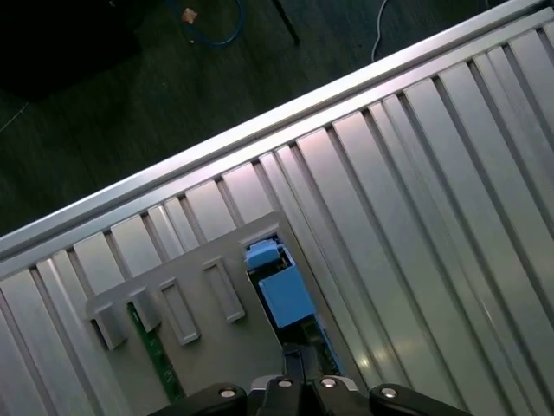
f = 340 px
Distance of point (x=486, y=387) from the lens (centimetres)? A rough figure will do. About 33 centimetres.
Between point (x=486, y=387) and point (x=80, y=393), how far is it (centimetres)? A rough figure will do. About 39 centimetres.
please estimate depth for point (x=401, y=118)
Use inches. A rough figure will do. About 13 inches.
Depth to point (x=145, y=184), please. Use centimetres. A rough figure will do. About 33 centimetres.
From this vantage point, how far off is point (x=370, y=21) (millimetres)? About 1189 millimetres.
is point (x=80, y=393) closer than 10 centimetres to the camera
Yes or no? No.
